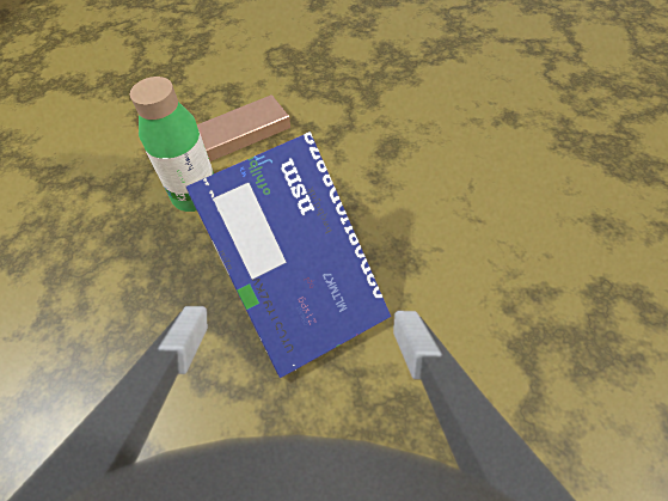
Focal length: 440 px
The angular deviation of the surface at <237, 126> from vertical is 90°.
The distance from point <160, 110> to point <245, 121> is 12.8 cm.
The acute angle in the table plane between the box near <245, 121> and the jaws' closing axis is 29°.
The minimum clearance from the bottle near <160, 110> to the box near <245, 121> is 1.5 cm.
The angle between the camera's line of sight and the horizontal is 57°.
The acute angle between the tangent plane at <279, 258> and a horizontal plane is 39°.
